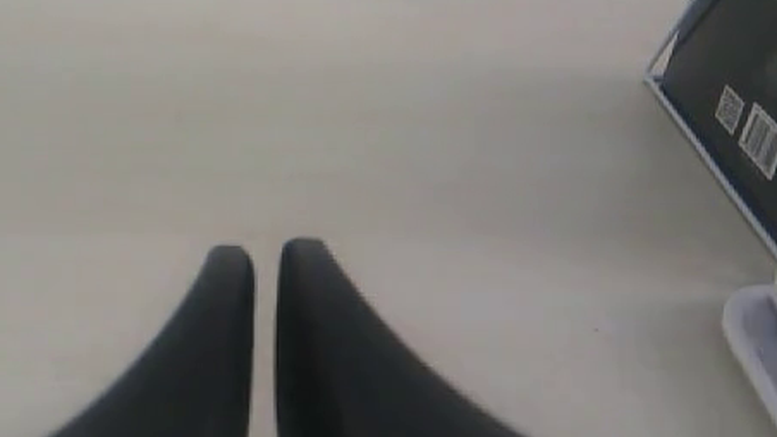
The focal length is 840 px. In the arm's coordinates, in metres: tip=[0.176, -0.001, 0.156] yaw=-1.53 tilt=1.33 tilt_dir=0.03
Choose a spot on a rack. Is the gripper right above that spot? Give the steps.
Rack: pixel (733, 0)
Spot straight below the gripper: below the image
Error right in the image ≈ 0.252 m
Error up in the image ≈ 0.332 m
Image right, in the arm's axes = (cos(yaw), sin(yaw)) = (cos(-1.53), sin(-1.53)) = (0.041, -0.999)
Image up, in the arm's axes = (-sin(yaw), cos(yaw)) = (0.999, 0.041)
Move = error right × image right + error up × image up = 0.252 × (0.041, -0.999) + 0.332 × (0.999, 0.041) = (0.342, -0.238) m
Goal = tip + move = (0.176, -0.001) + (0.342, -0.238) = (0.518, -0.239) m
Length of the move = √(0.342² + (-0.238)²) = 0.417 m
Lined up (within 0.02 m)? 0.417 ≥ 0.02, so no
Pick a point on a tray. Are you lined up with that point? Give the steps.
Tray: pixel (770, 370)
Spot straight below the gripper: below the image
Error right in the image ≈ 0.203 m
Error up in the image ≈ 0.144 m
Image right, in the arm's axes = (cos(yaw), sin(yaw)) = (cos(-1.53), sin(-1.53)) = (0.041, -0.999)
Image up, in the arm's axes = (-sin(yaw), cos(yaw)) = (0.999, 0.041)
Move = error right × image right + error up × image up = 0.203 × (0.041, -0.999) + 0.144 × (0.999, 0.041) = (0.152, -0.197) m
Goal = tip + move = (0.176, -0.001) + (0.152, -0.197) = (0.328, -0.198) m
Length of the move = √(0.152² + (-0.197)²) = 0.249 m
Lined up (within 0.02 m)? 0.249 ≥ 0.02, so no
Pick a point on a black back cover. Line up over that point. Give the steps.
Black back cover: pixel (750, 86)
Spot straight below the gripper: below the image
Error right in the image ≈ 0.249 m
Error up in the image ≈ 0.289 m
Image right, in the arm's axes = (cos(yaw), sin(yaw)) = (cos(-1.53), sin(-1.53)) = (0.041, -0.999)
Image up, in the arm's axes = (-sin(yaw), cos(yaw)) = (0.999, 0.041)
Move = error right × image right + error up × image up = 0.249 × (0.041, -0.999) + 0.289 × (0.999, 0.041) = (0.299, -0.237) m
Goal = tip + move = (0.176, -0.001) + (0.299, -0.237) = (0.475, -0.238) m
Length of the move = √(0.299² + (-0.237)²) = 0.382 m
Already lined up (within 0.02 m)? 0.382 ≥ 0.02, so no
